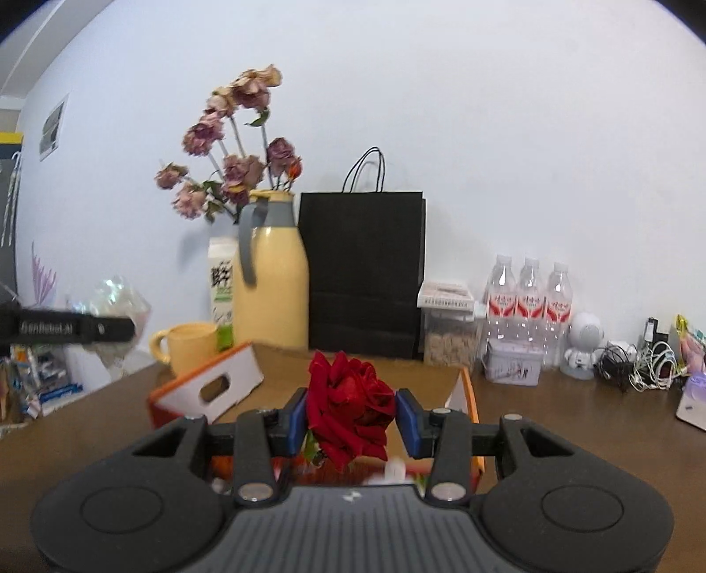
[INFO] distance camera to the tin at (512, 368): 21.2 inches
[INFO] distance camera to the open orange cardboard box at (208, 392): 16.0 inches
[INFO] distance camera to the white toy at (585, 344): 21.8 inches
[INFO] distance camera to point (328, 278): 25.3 inches
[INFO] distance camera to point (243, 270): 19.1 inches
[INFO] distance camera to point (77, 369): 49.0 inches
